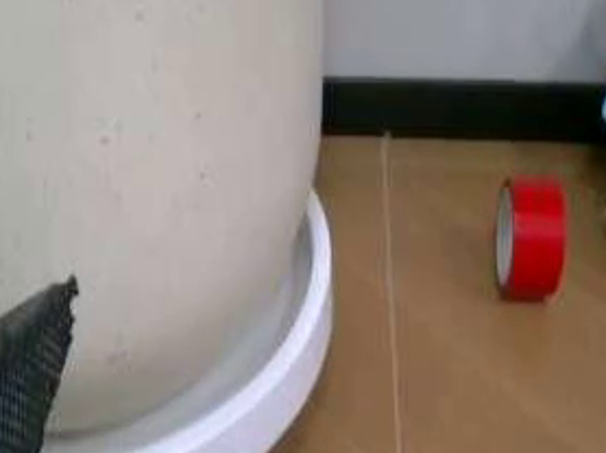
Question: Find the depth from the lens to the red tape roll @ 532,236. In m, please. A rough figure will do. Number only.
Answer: 0.67

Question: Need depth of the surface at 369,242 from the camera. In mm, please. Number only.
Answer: 780

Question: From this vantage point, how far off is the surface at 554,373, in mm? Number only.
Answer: 652

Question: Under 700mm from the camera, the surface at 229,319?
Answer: Yes

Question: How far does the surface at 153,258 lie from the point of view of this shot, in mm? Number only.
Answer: 401

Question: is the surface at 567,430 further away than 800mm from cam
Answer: No

